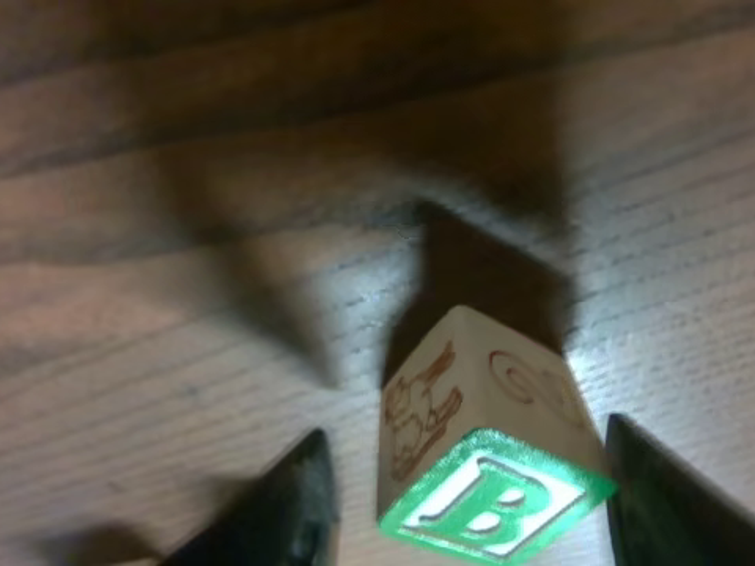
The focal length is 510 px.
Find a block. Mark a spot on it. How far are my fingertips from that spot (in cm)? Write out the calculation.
Where the fingertips would meet: at (454, 467), depth ~ 9.5 cm
Block: at (489, 470), depth ~ 8.1 cm
Ahead = object depth - fingertip depth = 8.1 - 9.5 = -1.4 cm
Right of the fingertips ~ 0.6 cm
Down from the fingertips ~ -0.5 cm
Straight-line distance = sqrt(ahead**2 + right**2 + down**2) = sqrt((-1.4)**2 + 0.6**2 + (-0.5)**2) = 1.6 cm
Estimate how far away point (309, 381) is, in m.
0.105
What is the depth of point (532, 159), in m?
0.083
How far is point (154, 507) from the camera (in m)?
0.123
